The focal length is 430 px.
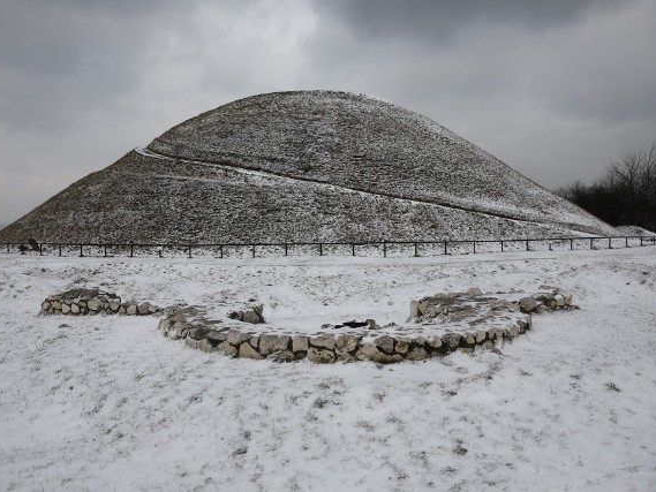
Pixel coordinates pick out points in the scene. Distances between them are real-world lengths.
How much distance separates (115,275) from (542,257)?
78.4ft

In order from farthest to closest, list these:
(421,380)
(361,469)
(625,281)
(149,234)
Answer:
(149,234) → (625,281) → (421,380) → (361,469)

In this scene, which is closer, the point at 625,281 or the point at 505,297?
the point at 505,297

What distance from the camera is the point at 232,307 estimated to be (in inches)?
490

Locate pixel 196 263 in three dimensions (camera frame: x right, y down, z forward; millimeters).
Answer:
(-7374, 963, 23810)

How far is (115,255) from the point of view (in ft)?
98.1

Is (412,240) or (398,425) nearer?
(398,425)

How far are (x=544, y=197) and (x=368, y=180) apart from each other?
22.0 meters

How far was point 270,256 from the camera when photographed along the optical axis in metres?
28.9

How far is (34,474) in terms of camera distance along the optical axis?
5365mm

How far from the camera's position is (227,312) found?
38.1 ft

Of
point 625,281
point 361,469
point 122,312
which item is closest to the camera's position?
point 361,469

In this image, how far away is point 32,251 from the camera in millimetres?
31672

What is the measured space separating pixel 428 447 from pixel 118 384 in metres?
5.65

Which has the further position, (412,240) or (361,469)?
(412,240)

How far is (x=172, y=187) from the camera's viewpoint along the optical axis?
41794 mm

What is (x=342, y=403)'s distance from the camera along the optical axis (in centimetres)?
668

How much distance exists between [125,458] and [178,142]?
54356mm

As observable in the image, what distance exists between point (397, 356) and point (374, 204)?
3243 centimetres

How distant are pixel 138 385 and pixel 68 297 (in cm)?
815

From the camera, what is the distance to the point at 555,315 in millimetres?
12921

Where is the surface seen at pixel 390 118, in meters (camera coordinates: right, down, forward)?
(8.75, -18.05, 60.32)

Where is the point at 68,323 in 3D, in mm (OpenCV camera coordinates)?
(-7815, 2323, 12723)
